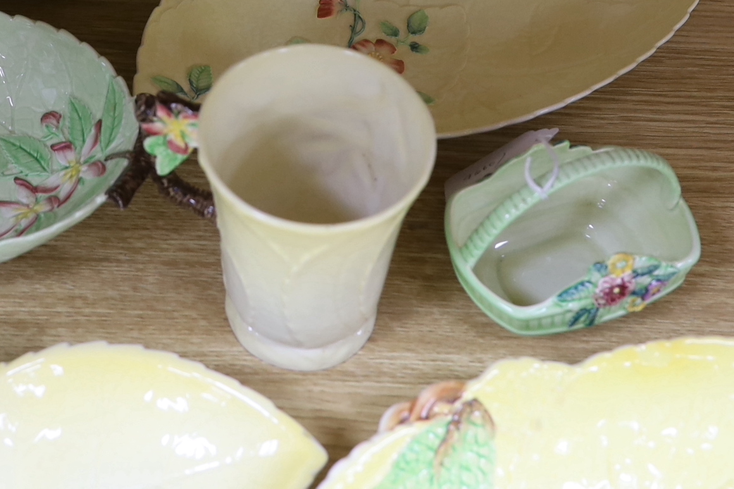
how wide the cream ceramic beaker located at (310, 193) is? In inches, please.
The real width of the cream ceramic beaker located at (310, 193) is roughly 3.1 in.
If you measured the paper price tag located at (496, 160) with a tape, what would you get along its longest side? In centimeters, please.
At its longest, the paper price tag located at (496, 160) measures roughly 5.4 cm.
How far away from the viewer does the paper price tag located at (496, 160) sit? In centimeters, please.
The paper price tag located at (496, 160) appears at a camera distance of 60.5 cm.
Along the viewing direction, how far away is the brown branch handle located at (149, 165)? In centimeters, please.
The camera sees the brown branch handle located at (149, 165) at a depth of 58.9 cm.
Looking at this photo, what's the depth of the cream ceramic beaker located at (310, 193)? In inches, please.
In camera coordinates, the cream ceramic beaker located at (310, 193) has a depth of 22.9 in.
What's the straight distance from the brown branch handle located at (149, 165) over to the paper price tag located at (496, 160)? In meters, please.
In the real scene, the brown branch handle located at (149, 165) and the paper price tag located at (496, 160) are separated by 0.146 m, point to point.
